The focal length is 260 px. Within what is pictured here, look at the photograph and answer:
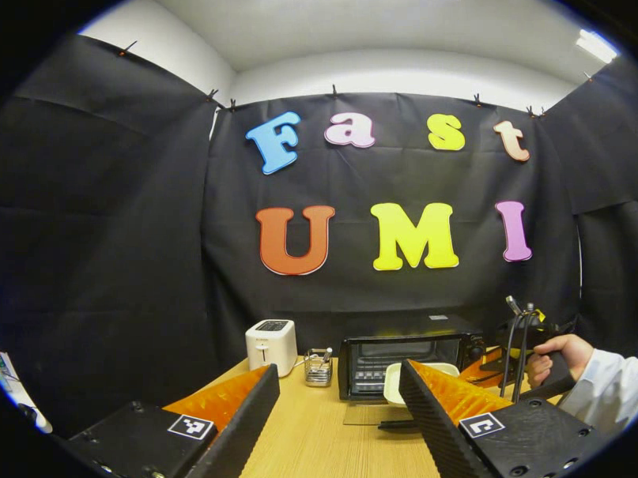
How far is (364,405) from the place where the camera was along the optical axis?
1.431 ft

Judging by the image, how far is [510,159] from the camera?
34.17 inches

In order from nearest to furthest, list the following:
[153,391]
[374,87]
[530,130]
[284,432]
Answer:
1. [284,432]
2. [153,391]
3. [530,130]
4. [374,87]

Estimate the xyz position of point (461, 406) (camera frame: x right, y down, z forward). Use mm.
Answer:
(59, 80, 72)

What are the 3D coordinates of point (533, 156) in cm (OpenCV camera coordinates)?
(100.1, -49.0, 82.3)

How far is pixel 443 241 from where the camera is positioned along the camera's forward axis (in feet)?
2.848

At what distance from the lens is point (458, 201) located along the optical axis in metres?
0.912

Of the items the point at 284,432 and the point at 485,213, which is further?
the point at 485,213

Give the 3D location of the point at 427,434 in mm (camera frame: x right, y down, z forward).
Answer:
(46, 97, 71)

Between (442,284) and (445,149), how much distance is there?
2.209 feet

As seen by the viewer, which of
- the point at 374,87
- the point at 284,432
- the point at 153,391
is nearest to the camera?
the point at 284,432

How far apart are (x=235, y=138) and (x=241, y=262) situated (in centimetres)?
64.7

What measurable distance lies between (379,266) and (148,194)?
87.3 cm

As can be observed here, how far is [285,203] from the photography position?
39.10 inches

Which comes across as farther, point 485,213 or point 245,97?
point 245,97

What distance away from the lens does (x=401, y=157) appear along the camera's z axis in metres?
0.977

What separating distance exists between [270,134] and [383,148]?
502 millimetres

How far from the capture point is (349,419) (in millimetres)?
384

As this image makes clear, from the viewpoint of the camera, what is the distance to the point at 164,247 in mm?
767

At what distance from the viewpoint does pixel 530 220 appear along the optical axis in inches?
31.54

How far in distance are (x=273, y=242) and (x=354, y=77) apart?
125.7 cm

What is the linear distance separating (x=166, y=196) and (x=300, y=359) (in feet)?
2.619

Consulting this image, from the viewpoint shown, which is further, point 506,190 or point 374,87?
point 374,87
